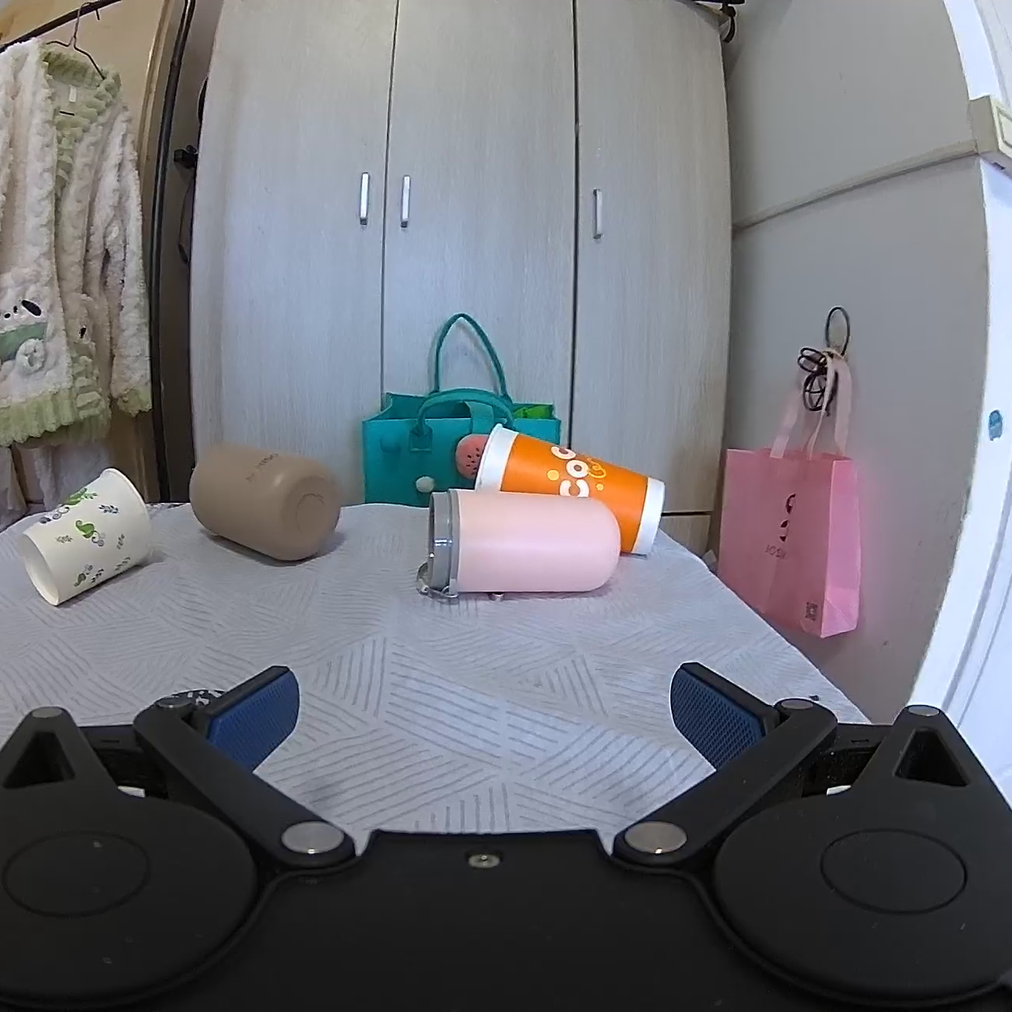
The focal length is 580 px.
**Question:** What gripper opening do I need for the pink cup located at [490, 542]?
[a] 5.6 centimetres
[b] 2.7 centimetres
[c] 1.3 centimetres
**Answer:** [a] 5.6 centimetres

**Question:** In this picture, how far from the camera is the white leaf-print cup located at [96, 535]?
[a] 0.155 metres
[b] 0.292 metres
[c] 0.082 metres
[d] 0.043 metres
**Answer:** [b] 0.292 metres

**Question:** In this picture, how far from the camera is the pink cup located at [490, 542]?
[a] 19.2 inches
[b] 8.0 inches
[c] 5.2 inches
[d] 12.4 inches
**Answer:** [d] 12.4 inches

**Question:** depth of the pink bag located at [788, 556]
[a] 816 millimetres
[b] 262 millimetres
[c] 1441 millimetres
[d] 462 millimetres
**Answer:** [a] 816 millimetres

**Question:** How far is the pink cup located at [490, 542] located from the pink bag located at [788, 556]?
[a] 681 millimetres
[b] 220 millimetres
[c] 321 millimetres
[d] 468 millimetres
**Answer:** [a] 681 millimetres

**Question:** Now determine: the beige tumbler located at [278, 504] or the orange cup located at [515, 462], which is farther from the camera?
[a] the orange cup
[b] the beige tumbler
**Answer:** [a] the orange cup

